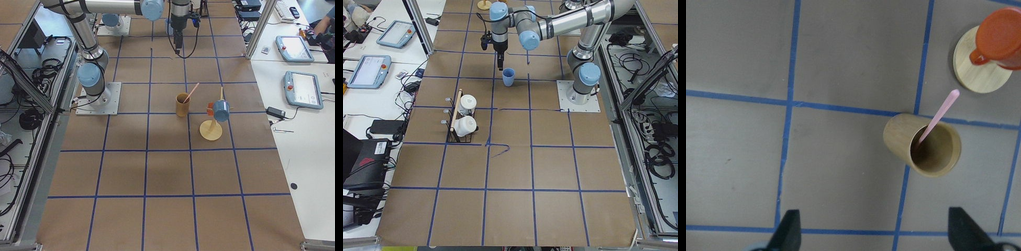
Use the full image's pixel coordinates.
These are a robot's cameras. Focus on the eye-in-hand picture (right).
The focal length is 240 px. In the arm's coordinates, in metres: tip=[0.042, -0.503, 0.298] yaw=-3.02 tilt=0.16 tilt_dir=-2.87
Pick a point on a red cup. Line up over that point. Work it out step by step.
Red cup: pixel (1002, 34)
Going straight down, the gripper lands at: (836, 142)
Error right in the image ~ 0.205 m
Error up in the image ~ 0.157 m
Image right, in the arm's axes = (cos(yaw), sin(yaw)) = (cos(-3.02), sin(-3.02)) = (-0.993, -0.121)
Image up, in the arm's axes = (-sin(yaw), cos(yaw)) = (0.121, -0.993)
Move = error right * image right + error up * image up = 0.205 * (-0.993, -0.121) + 0.157 * (0.121, -0.993) = (-0.185, -0.181) m
New position = tip + move = (0.042, -0.503) + (-0.185, -0.181) = (-0.143, -0.684) m
Length of the move = sqrt((-0.185)**2 + (-0.181)**2) = 0.259 m
Lined up before the move (within 0.02 m)? 0.259 >= 0.02, so no
